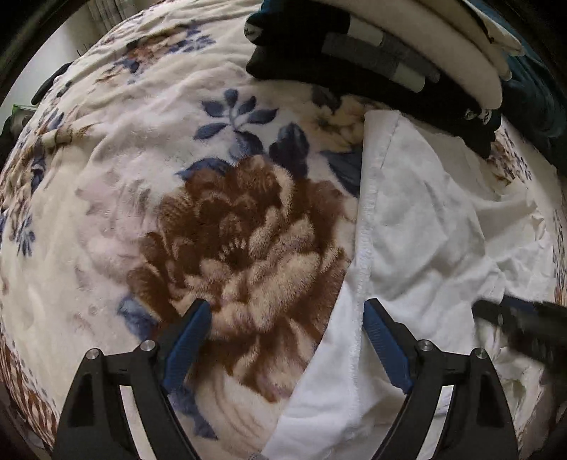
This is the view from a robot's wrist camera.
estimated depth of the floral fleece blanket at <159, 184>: 141 millimeters
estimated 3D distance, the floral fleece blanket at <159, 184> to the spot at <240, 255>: 86 millimeters
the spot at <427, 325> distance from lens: 100 millimeters
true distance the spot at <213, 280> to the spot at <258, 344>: 46 millimeters
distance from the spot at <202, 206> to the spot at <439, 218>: 158 millimeters
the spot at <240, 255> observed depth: 129 millimeters
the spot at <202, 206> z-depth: 139 millimeters
